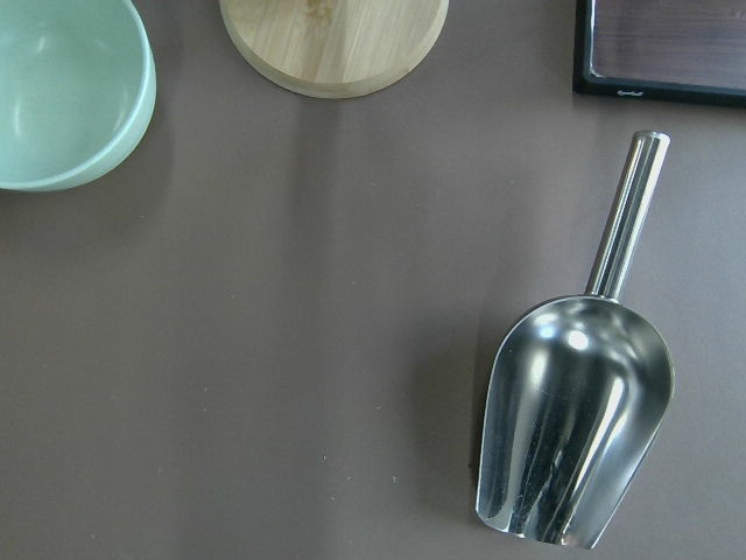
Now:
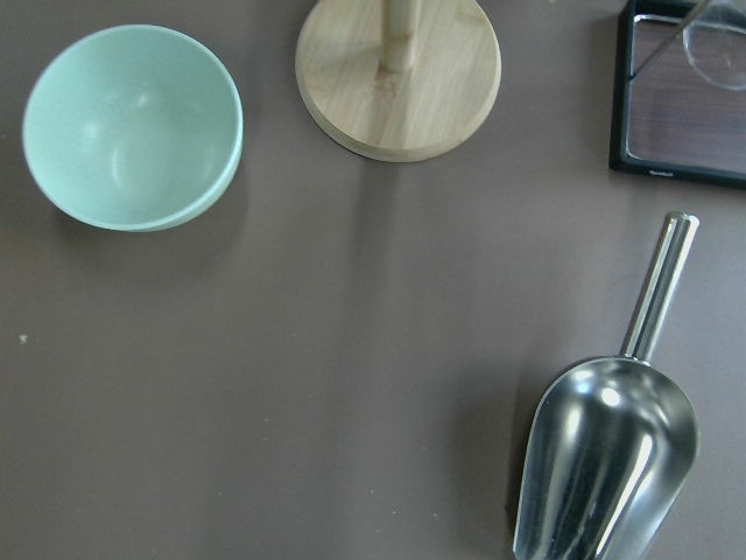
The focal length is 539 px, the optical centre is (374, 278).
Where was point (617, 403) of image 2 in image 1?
[585, 346]
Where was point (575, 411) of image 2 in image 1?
[539, 357]
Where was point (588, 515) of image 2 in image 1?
[556, 466]
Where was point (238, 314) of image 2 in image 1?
[171, 276]
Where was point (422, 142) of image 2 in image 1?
[363, 74]
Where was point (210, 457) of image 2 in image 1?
[151, 431]
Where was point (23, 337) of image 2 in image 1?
out of view
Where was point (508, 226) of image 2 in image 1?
[463, 162]
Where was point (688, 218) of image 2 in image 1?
[657, 137]
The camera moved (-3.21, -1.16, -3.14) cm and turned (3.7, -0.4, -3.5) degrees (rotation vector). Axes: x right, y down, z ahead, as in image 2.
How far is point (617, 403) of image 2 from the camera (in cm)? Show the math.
Same point in image 1: (585, 346)
Lens distortion: small
Corrected for the turn = (585, 346) rotated by (-3.7, 0.4, 3.5) degrees = (586, 395)
Disparity in x = 586 − 617 = -31 px
Pixels from centre = 586 − 374 = 212 px
Depth = (focal length × move right − pixels from centre × move ahead) / disparity = (539 × (-3.21) − 212 × (-3.14)) / (-31) = (-1730.19 − (-665.68)) / (-31) = -1064.51 / (-31) = 34.3 cm
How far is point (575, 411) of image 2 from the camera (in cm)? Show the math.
Same point in image 1: (539, 357)
Lens distortion: small
Corrected for the turn = (539, 357) rotated by (-3.7, 0.4, 3.5) degrees = (539, 403)
Disparity in x = 539 − 575 = -36 px
Pixels from centre = 539 − 374 = 165 px
Depth = (focal length × move right − pixels from centre × move ahead) / disparity = (539 × (-3.21) − 165 × (-3.14)) / (-36) = (-1730.19 − (-518.1)) / (-36) = -1212.09 / (-36) = 33.7 cm
